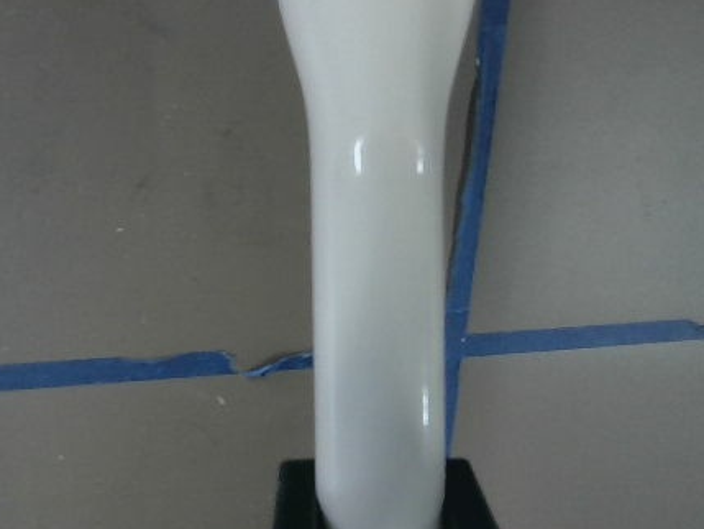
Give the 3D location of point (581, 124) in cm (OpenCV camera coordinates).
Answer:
(8.1, -4.9, 26.7)

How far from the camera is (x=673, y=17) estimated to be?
26.1cm

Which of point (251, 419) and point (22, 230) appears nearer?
point (22, 230)

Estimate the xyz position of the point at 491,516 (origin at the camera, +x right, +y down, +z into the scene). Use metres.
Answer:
(0.024, 0.044, 0.136)

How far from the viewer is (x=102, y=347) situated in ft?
0.842

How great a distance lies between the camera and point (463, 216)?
269mm

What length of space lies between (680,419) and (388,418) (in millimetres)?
245

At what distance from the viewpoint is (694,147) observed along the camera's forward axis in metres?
0.285

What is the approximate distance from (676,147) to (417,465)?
194mm

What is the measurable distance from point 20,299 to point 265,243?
0.081 m

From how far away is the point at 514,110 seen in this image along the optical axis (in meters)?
0.257

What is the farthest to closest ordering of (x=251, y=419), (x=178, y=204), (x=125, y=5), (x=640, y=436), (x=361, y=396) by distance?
(x=640, y=436), (x=251, y=419), (x=178, y=204), (x=125, y=5), (x=361, y=396)

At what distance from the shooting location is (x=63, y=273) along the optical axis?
0.243 m

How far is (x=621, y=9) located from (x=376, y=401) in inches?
7.14

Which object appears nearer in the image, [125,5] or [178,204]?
[125,5]

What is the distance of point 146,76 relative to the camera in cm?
22.5

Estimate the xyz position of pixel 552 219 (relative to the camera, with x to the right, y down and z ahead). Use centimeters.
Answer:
(7.3, -1.7, 28.0)

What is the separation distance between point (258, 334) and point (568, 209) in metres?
0.122

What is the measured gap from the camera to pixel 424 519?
14.4 centimetres

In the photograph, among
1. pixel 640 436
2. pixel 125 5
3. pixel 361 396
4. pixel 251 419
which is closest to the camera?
pixel 361 396

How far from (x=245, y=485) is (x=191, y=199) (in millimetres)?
117

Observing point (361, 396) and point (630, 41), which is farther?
point (630, 41)

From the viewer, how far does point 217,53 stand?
0.748ft
